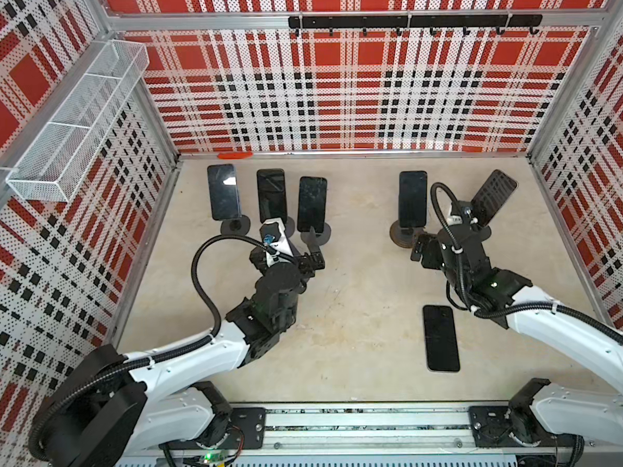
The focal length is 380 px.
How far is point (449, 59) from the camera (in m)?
1.025
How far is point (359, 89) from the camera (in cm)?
110.3
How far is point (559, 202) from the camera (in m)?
1.151
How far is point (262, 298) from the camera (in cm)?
60.3
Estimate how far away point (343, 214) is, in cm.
108.8
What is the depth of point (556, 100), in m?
1.101
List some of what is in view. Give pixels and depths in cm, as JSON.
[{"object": "black phone", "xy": [407, 180], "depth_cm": 93.8}, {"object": "tilted front black phone", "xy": [441, 348], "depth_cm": 84.3}, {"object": "stand", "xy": [232, 228], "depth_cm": 105.2}, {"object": "black phone", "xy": [219, 174], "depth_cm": 99.4}, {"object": "black hook rail", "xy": [499, 22], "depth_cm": 89.4}]
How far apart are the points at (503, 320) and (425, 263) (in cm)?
20.1
